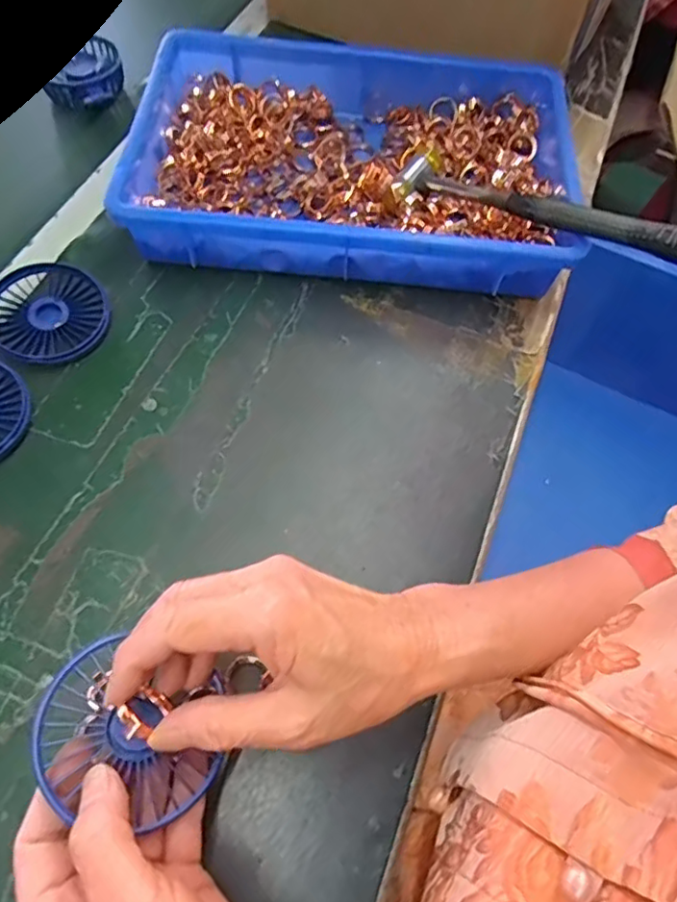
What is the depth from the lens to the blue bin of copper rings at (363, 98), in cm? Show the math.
Edge pixels: (126, 143), (582, 189)
Physical size across the view ≈ 40.3 cm
Size in the image = √((582 - 126)² + (189 - 143)²) = 458 px
Focal length ≈ 590 px
Distance from the camera = focal length · physical size / size in the image = 590 · 40.3 / 458 = 51.9 cm
